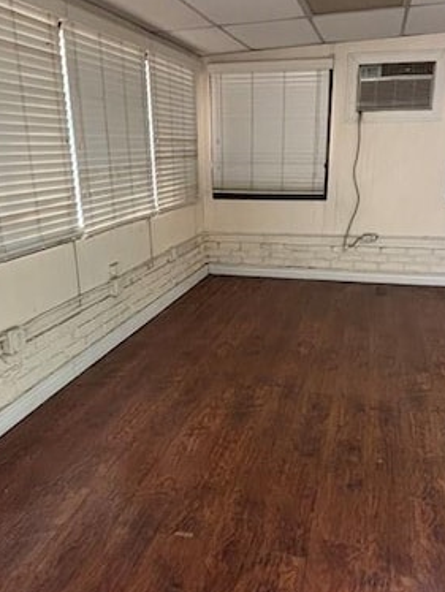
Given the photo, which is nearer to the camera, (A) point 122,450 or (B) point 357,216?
(A) point 122,450

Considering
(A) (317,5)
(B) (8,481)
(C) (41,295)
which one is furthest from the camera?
(A) (317,5)

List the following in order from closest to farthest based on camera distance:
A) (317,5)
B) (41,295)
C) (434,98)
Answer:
(41,295)
(317,5)
(434,98)

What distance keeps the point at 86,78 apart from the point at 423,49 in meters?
3.13

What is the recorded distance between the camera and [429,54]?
4794 millimetres

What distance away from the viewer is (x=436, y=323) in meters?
4.26

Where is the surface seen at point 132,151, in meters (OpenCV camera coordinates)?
(-0.68, -1.08, 4.05)

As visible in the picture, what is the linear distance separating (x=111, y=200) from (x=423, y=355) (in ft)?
8.12

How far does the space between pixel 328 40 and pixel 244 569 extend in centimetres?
437

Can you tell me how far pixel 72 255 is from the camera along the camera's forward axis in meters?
3.28

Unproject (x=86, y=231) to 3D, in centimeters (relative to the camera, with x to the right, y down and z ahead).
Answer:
(-87, -39, 341)

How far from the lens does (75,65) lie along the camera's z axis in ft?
10.7

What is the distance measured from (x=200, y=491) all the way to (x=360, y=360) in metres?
1.78

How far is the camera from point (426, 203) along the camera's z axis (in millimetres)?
5128

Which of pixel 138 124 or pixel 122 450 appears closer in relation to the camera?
pixel 122 450

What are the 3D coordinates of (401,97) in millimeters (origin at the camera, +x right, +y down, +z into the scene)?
(1683, -1829, 4954)

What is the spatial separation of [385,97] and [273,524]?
4.28 m

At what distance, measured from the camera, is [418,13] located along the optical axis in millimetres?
3869

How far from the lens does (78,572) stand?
1816mm

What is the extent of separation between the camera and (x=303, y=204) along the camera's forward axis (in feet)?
17.9

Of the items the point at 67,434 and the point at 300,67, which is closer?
the point at 67,434

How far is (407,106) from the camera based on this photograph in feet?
16.3

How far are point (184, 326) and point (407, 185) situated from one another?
2.64 metres
